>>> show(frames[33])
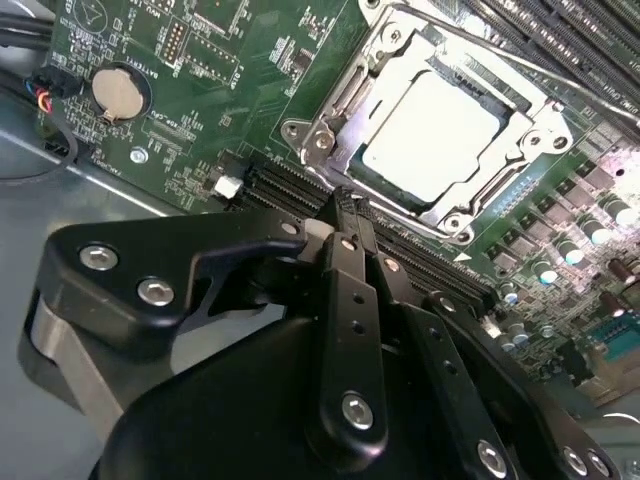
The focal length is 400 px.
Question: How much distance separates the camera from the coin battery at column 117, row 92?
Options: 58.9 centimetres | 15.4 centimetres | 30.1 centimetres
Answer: 15.4 centimetres

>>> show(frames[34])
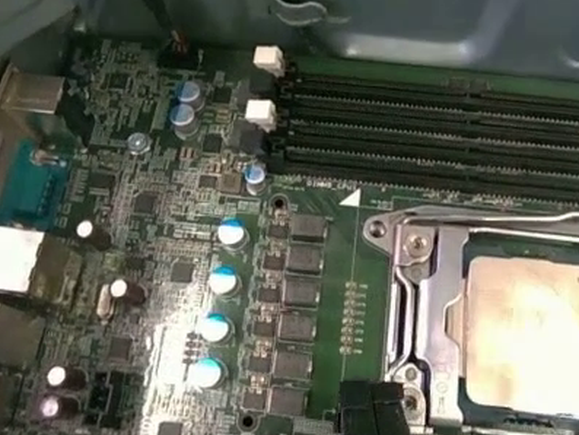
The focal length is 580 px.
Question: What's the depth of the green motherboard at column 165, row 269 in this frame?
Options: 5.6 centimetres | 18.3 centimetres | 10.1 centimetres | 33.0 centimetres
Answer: 18.3 centimetres

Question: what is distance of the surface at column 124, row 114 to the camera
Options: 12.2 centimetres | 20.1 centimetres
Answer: 20.1 centimetres

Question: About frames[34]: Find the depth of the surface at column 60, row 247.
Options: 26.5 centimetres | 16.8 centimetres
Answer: 16.8 centimetres

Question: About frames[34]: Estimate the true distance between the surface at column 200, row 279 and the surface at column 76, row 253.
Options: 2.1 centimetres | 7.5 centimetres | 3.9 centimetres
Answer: 3.9 centimetres

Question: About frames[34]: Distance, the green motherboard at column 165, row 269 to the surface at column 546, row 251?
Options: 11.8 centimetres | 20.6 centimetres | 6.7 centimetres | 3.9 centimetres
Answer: 11.8 centimetres

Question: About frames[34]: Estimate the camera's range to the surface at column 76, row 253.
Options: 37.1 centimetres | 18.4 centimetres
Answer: 18.4 centimetres

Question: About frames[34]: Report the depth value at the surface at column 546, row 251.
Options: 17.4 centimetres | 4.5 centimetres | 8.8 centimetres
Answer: 17.4 centimetres

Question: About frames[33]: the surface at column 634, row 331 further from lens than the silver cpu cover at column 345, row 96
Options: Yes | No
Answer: Yes

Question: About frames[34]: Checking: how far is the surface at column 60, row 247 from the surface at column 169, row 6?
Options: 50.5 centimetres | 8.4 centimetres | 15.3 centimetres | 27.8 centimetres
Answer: 8.4 centimetres

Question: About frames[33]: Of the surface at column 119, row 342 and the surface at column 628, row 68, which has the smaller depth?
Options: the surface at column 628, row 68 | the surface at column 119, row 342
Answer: the surface at column 119, row 342

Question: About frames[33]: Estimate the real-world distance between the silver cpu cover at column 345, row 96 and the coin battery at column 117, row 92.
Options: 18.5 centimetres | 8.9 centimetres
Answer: 8.9 centimetres

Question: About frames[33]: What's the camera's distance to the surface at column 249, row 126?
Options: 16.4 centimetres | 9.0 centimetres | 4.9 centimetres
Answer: 16.4 centimetres

